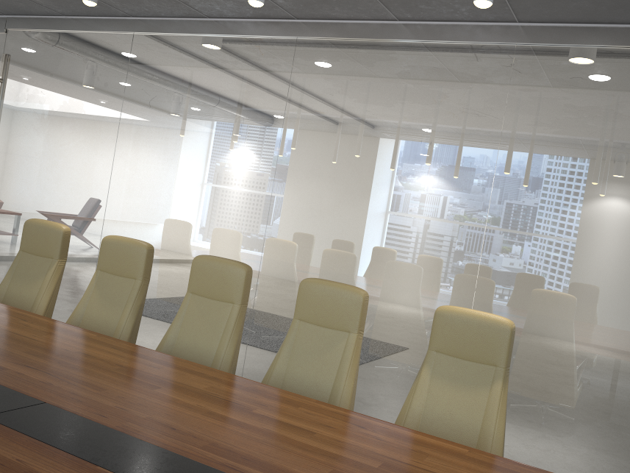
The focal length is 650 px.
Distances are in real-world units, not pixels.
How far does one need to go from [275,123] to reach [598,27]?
2834mm

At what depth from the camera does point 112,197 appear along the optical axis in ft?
22.7

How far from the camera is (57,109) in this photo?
24.1 ft

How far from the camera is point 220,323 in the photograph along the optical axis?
403cm

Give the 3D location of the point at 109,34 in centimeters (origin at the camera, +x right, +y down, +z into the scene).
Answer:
(-221, -218, 705)

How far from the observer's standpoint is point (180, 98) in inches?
258

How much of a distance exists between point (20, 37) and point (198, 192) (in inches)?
128

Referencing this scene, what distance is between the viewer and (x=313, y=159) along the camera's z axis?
5839 mm

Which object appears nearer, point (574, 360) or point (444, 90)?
point (574, 360)

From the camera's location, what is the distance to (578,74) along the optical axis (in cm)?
483

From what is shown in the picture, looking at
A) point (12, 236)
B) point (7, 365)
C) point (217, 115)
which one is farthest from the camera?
point (12, 236)

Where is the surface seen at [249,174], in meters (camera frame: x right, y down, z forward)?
(-0.61, -0.58, 6.14)

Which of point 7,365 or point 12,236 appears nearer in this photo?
point 7,365

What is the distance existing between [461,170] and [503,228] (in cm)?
58

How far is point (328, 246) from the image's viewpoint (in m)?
5.73

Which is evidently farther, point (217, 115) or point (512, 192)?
point (217, 115)

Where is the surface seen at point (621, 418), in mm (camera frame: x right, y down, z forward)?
(2181, 1292, 4606)

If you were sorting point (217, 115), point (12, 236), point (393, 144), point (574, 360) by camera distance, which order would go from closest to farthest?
point (574, 360)
point (393, 144)
point (217, 115)
point (12, 236)

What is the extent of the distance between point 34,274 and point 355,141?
2761mm

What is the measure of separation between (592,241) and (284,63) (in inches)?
123

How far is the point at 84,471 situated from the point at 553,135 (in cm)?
411

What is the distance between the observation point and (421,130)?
5.38 meters

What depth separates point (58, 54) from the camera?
7.40m
